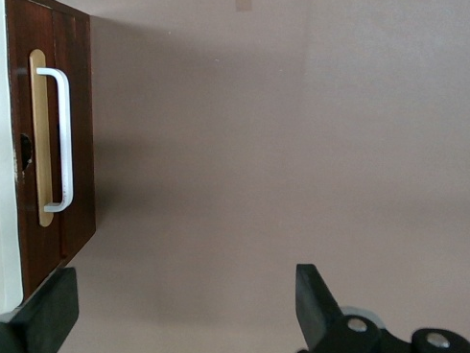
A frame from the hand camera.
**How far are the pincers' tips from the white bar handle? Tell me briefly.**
Approximately 33.2 centimetres.

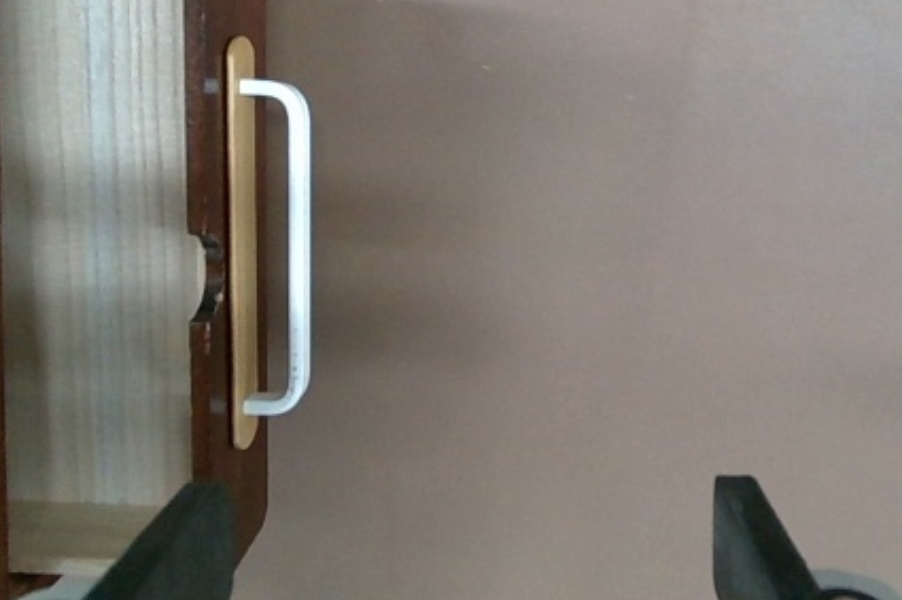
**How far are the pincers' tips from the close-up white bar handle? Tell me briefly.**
Approximately 29.9 centimetres.

